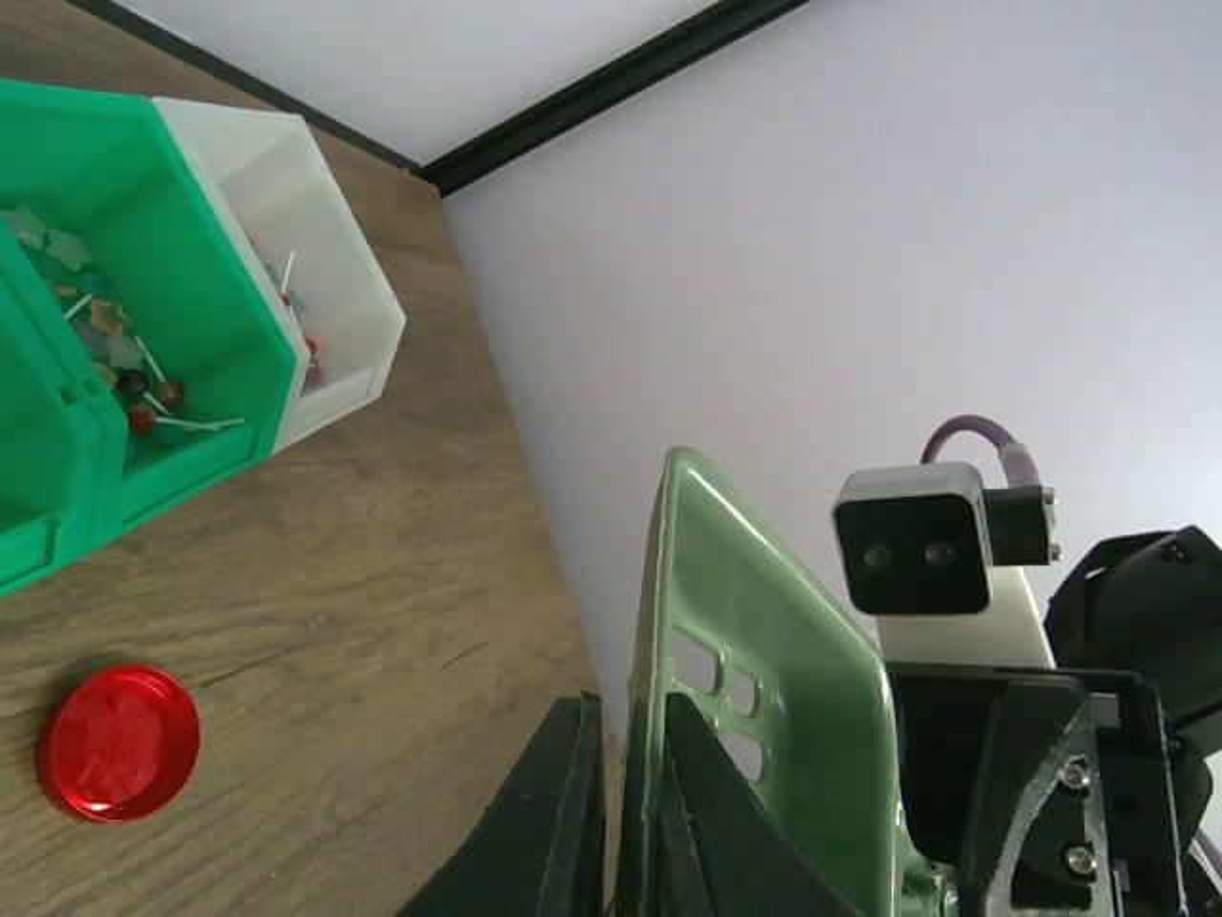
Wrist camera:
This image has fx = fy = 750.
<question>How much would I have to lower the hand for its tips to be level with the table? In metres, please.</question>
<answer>0.303</answer>
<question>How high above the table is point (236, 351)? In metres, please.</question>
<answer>0.055</answer>
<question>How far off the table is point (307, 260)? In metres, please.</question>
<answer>0.040</answer>
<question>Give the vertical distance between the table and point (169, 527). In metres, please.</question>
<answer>0.000</answer>
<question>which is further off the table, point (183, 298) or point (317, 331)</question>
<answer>point (183, 298)</answer>
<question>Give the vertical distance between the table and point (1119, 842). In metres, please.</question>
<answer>0.365</answer>
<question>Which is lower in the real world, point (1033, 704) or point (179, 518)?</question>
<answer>point (179, 518)</answer>
